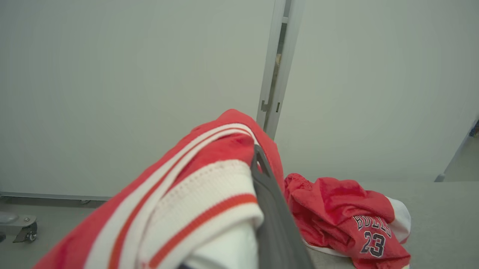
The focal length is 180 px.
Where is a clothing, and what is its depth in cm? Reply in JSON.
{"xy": [353, 222], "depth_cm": 26.4}
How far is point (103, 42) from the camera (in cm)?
50.9
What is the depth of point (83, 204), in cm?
77.5
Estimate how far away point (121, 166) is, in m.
0.679
